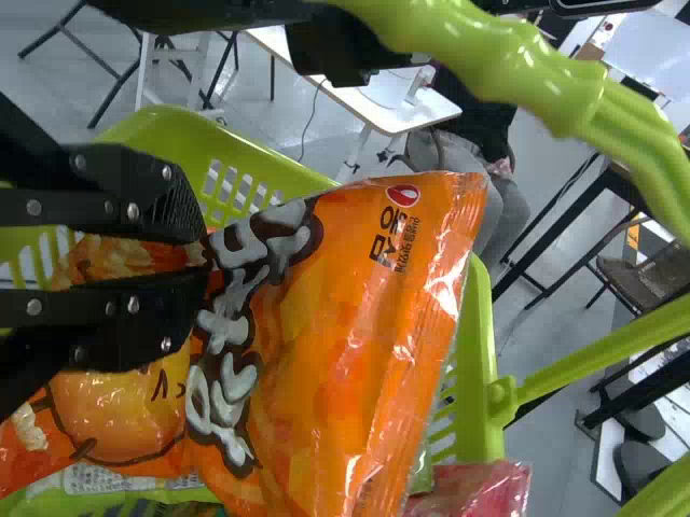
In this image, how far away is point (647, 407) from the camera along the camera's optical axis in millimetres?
1914

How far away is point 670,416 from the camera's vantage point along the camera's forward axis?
1.996 meters

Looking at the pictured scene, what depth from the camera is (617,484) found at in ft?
5.169

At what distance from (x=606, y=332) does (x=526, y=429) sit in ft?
3.614

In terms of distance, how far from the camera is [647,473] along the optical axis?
162.1cm

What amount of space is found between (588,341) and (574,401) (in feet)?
1.715

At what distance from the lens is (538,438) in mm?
1597

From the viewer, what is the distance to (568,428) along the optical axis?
169.9 cm

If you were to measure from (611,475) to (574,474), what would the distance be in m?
0.190

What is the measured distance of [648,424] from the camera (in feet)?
6.011

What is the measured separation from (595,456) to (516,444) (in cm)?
37.2

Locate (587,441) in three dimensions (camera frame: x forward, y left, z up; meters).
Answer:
(1.683, -0.949, -0.744)

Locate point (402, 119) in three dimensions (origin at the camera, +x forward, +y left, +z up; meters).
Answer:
(1.202, -0.150, 0.389)

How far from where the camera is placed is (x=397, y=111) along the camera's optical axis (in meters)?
1.217

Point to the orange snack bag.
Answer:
(333, 324)
